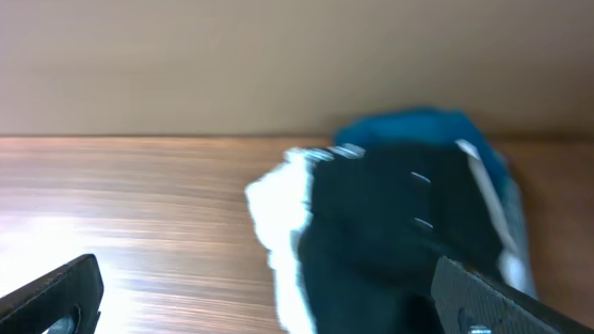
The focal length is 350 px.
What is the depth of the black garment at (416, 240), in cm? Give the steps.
Physical size ≈ 17.1 cm
Endpoints: (299, 243), (498, 239)
Size in pixels = sqrt((498 - 299)^2 + (243 - 239)^2) = 199 px
Depth = focal length * physical size / size in pixels = 350 * 17.1 / 199 = 30.1 cm
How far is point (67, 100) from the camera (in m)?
0.48
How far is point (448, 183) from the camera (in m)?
0.31
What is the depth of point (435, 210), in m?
0.29
